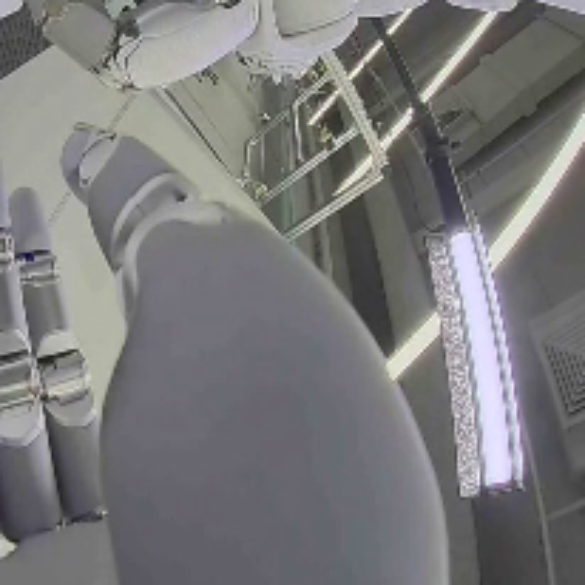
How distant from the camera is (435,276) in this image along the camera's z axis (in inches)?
28.36

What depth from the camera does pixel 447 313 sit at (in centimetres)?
71.2

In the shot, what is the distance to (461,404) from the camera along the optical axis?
0.66 meters

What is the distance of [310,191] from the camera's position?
9.357ft

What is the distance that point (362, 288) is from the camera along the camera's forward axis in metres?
2.70

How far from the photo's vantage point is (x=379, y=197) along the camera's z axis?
2.94m
